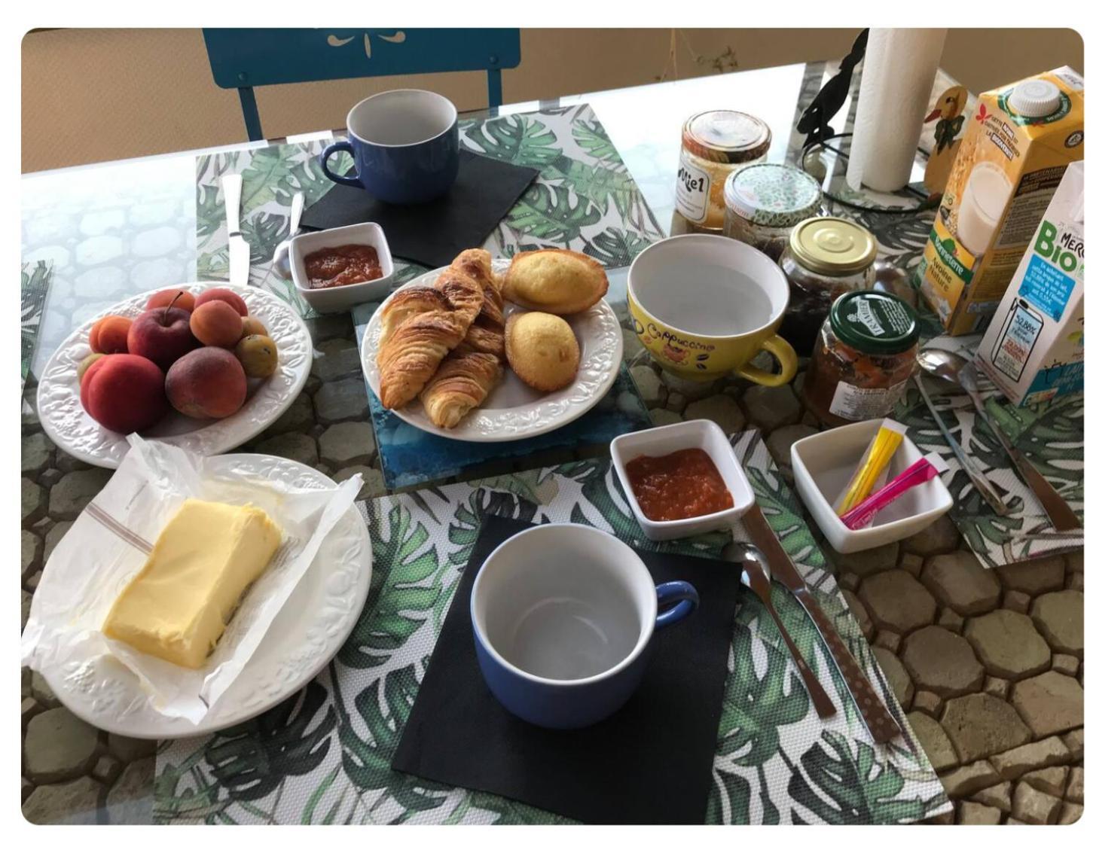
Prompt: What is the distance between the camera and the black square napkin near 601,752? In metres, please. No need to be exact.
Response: It's about 0.67 metres away.

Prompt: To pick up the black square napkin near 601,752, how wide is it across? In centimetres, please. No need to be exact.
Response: Probably around 18 centimetres.

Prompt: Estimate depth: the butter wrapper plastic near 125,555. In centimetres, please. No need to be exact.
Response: The camera is 72 centimetres from the butter wrapper plastic near 125,555.

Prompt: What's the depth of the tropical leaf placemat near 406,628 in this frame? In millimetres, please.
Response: It's roughly 726 millimetres from the lens.

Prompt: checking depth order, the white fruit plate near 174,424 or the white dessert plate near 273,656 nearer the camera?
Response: The white dessert plate is closest.

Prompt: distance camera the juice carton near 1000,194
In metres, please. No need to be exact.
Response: 0.80 metres or so.

